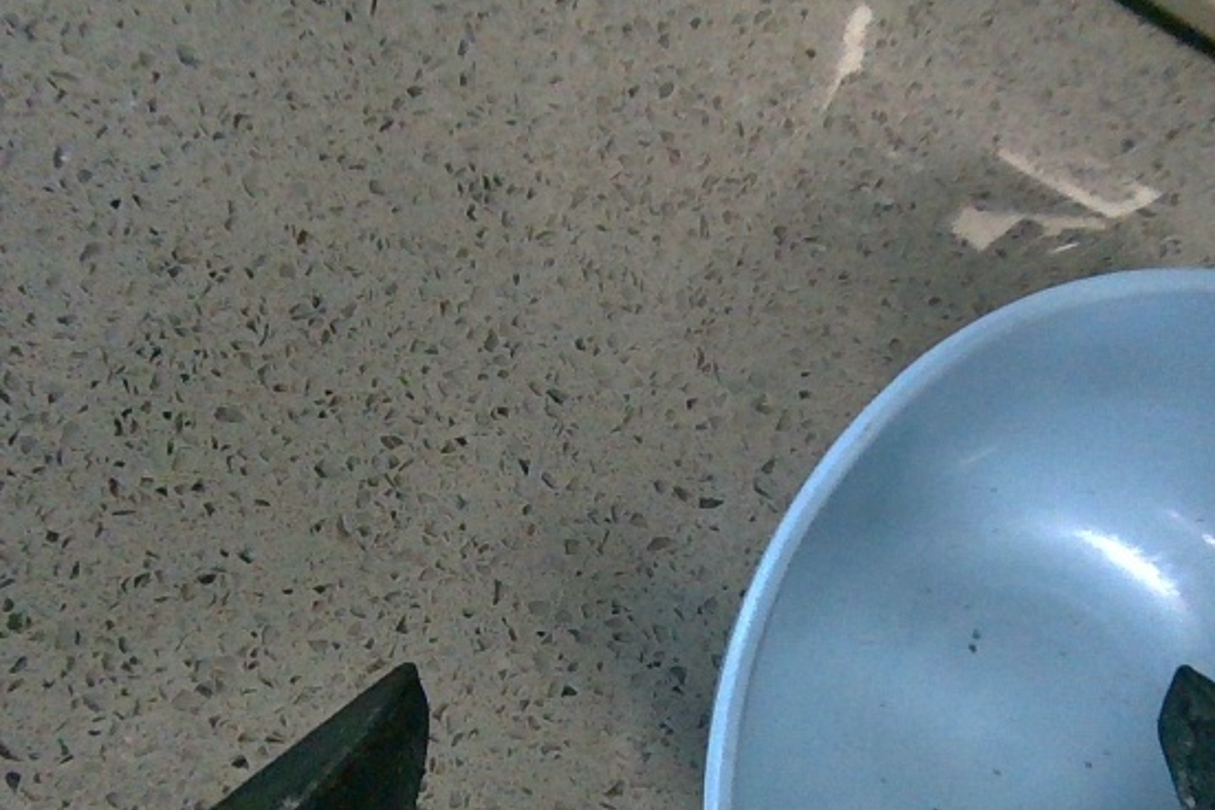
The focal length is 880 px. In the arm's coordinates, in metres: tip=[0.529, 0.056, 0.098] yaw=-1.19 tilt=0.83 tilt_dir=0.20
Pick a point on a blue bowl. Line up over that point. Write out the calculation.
Blue bowl: pixel (1141, 476)
Going straight down, the gripper lands at: (688, 721)
Error right in the picture ≈ 0.076 m
Error up in the picture ≈ 0.043 m
Picture right, in the arm's axes = (cos(yaw), sin(yaw)) = (cos(-1.19), sin(-1.19)) = (0.372, -0.928)
Picture up, in the arm's axes = (-sin(yaw), cos(yaw)) = (0.928, 0.372)
Move = error right × picture right + error up × picture up = 0.076 × (0.372, -0.928) + 0.043 × (0.928, 0.372) = (0.068, -0.055) m
Target = tip + move = (0.529, 0.056) + (0.068, -0.055) = (0.597, 0.001) m
Distance to move = √(0.068² + (-0.055)²) = 0.087 m
Lined up before moving (within 0.02 m)? 0.087 ≥ 0.02, so no
